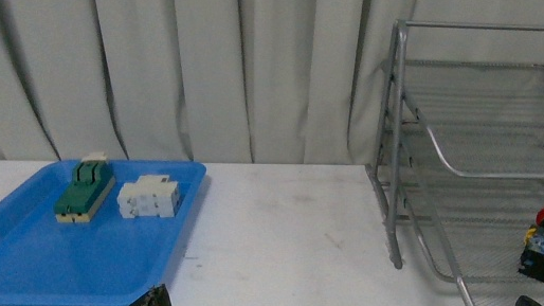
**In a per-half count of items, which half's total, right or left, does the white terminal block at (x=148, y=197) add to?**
Left

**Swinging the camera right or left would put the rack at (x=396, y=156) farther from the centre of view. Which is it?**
Left

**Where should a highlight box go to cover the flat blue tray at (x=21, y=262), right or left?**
Left

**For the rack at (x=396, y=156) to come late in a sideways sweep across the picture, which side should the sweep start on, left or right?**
Left

